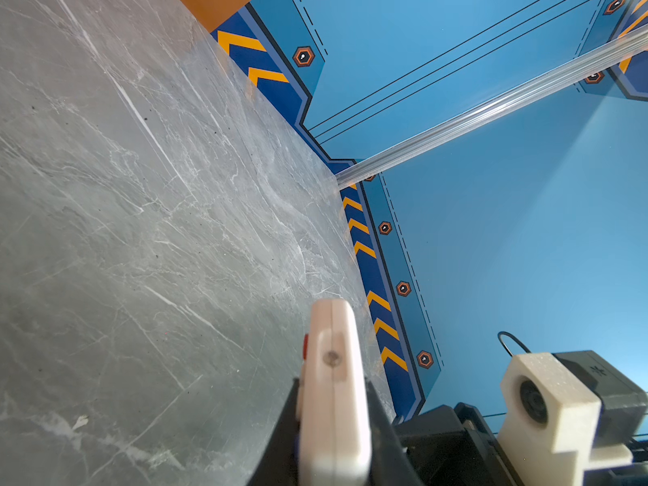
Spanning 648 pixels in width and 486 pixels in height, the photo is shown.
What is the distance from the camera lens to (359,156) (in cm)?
93.0

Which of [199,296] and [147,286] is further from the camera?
[199,296]

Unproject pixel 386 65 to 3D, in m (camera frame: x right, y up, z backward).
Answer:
(0.148, 0.391, -0.629)

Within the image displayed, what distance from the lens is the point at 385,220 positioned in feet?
3.020

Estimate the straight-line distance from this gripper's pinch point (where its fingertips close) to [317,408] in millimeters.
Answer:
34

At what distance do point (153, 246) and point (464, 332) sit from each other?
2.558 feet

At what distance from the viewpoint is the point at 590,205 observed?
68.1 cm

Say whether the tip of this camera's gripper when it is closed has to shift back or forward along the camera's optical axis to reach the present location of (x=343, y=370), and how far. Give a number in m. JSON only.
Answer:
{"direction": "back", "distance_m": 0.024}

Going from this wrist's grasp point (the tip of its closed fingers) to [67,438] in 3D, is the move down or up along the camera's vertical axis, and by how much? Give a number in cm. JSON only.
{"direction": "down", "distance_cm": 5.8}

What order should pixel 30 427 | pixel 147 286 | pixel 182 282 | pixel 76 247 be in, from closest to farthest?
pixel 30 427 < pixel 76 247 < pixel 147 286 < pixel 182 282

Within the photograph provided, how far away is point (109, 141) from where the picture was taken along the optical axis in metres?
0.245

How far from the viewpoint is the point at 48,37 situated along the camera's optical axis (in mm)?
225

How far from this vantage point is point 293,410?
7.7 centimetres

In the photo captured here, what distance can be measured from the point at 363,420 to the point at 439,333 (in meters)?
0.819

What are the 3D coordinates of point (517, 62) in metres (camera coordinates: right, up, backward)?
(0.512, 0.444, -0.694)

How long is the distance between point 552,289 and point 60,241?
92.0 centimetres

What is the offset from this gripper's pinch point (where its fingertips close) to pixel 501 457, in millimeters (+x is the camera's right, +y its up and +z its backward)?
(110, -77, -74)

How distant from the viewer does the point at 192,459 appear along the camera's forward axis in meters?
0.226

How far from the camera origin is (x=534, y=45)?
656mm

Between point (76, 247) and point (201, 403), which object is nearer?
point (76, 247)

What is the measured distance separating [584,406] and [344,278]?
1.899 ft

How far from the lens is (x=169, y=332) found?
0.241 m

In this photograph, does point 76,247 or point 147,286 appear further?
point 147,286

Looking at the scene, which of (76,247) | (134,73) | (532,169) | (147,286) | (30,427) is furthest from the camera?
(532,169)

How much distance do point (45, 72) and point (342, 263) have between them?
0.594 metres

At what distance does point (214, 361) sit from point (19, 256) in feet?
0.533

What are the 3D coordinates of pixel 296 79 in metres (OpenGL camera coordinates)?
(-0.062, 0.346, -0.613)
